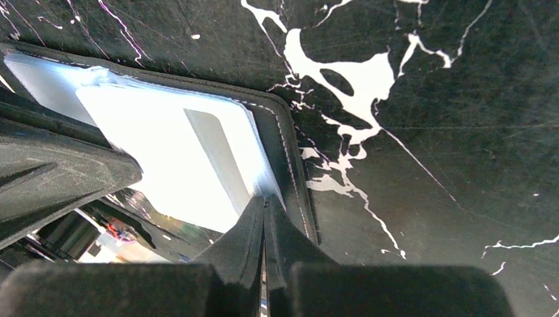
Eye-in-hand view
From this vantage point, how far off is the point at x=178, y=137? 13.2 centimeters
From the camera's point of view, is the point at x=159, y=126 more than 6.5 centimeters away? yes
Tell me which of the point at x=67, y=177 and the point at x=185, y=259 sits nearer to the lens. the point at x=67, y=177
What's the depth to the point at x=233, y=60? 10.0 centimeters
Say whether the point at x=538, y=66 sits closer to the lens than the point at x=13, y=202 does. yes
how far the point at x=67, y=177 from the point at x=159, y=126 5.2 centimeters
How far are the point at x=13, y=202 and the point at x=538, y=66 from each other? 18.2 centimeters
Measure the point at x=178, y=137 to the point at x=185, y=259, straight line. 33.1 centimeters
